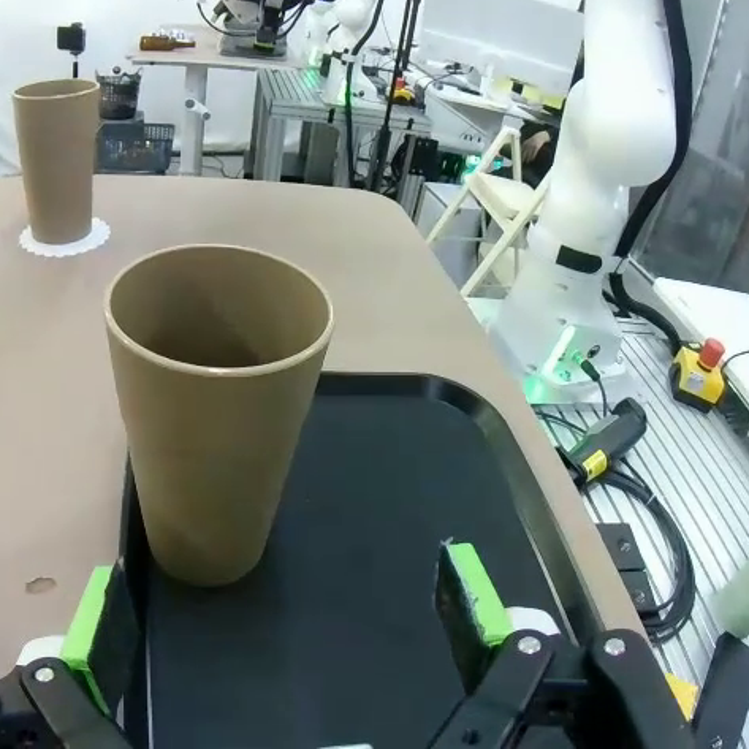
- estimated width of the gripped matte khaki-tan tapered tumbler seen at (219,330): 73 millimetres
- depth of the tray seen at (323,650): 269 millimetres
